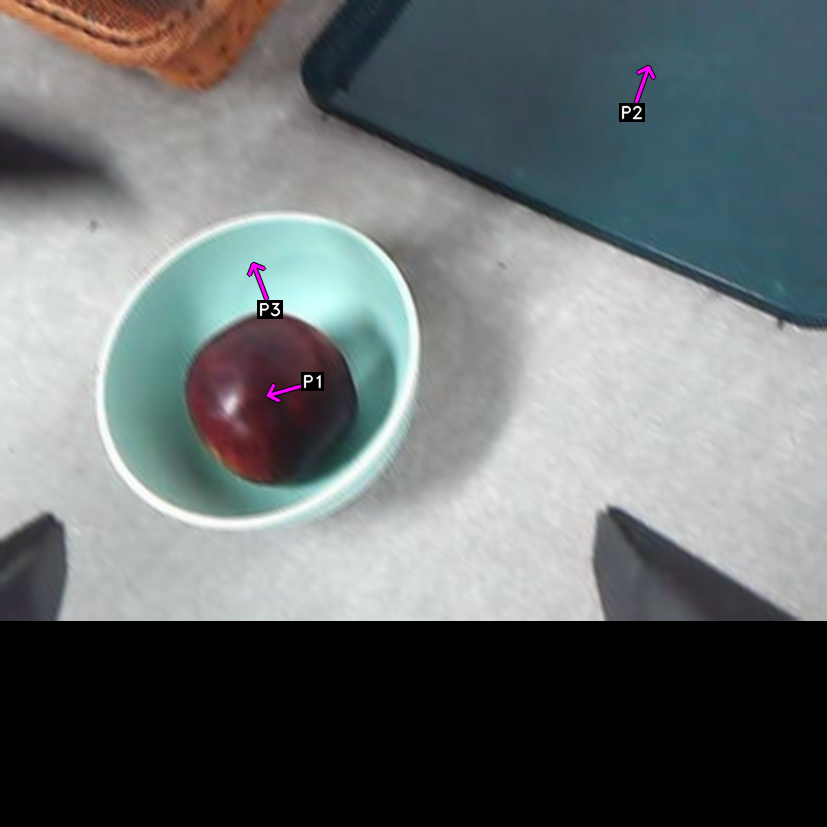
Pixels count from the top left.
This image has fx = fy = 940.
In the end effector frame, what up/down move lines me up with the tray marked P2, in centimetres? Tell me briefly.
2.5 cm up in the tool frame.
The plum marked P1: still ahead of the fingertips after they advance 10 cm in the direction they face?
yes
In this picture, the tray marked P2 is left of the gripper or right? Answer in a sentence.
Pretty sure it's right.
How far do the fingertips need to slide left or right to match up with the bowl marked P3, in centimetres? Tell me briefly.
Roughly 3.1 cm left for the bowl marked P3.
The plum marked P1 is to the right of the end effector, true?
no
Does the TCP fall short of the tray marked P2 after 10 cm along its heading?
yes
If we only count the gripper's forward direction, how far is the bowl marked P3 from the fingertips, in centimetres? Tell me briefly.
25.5 cm more.
